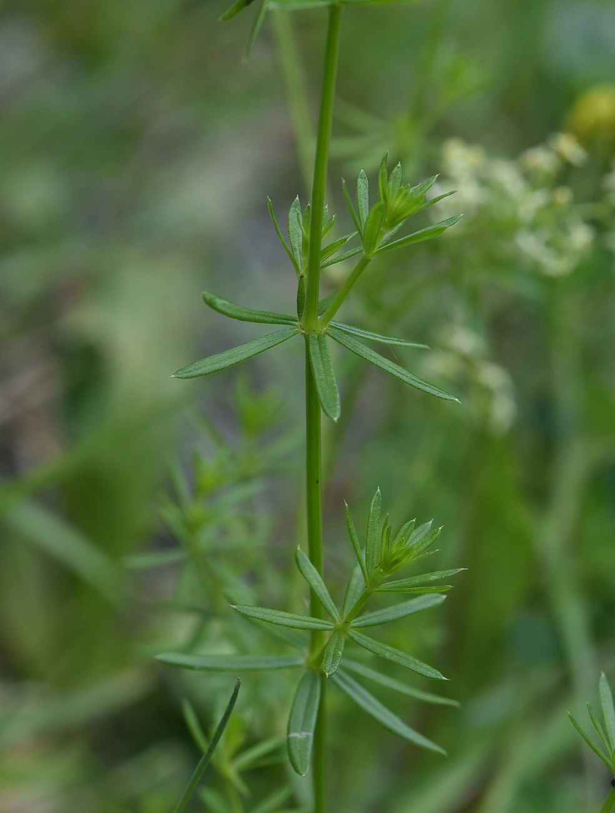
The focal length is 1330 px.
In this image, the depth of the narrow green leaf at (x=229, y=661) is roughly 168 millimetres.
The z-distance from the camera to the plant stem at (x=320, y=167) is 137 millimetres.
In the real scene, the spot at (x=317, y=690) and the narrow green leaf at (x=229, y=661) are separated by 14 millimetres, point to point.
From the plant stem at (x=320, y=167) to the green stem at (x=344, y=292) it is 15 millimetres.
Comparing the spot at (x=565, y=253) and the spot at (x=317, y=690), the more distant object is the spot at (x=565, y=253).
The green stem at (x=344, y=292) appears at a camera distance of 146 millimetres.
